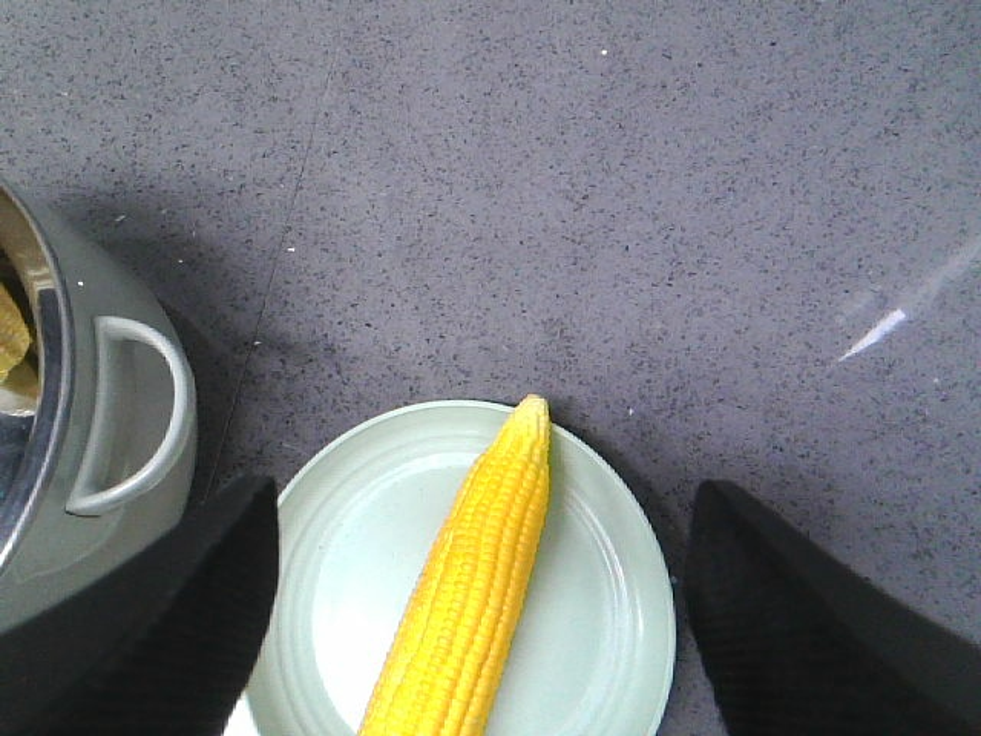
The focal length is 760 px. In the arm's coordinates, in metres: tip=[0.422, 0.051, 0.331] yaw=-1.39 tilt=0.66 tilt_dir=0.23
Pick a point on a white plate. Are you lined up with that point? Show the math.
White plate: pixel (590, 663)
Spot straight below the gripper: (497, 554)
Error right in the image: about 0.043 m
Error up in the image: about -0.048 m
Image right, in the arm's axes = (cos(yaw), sin(yaw)) = (cos(-1.39), sin(-1.39)) = (0.180, -0.984)
Image up, in the arm's axes = (-sin(yaw), cos(yaw)) = (0.984, 0.180)
Move = error right * image right + error up * image up = 0.043 * (0.180, -0.984) + (-0.048) * (0.984, 0.180) = (-0.039, -0.051) m
Target = tip + move = (0.422, 0.051) + (-0.039, -0.051) = (0.383, 0.000) m
Distance to move = sqrt((-0.039)^2 + (-0.051)^2) = 0.064 m
Lined up (within 0.02 m)? 0.064 >= 0.02, so no
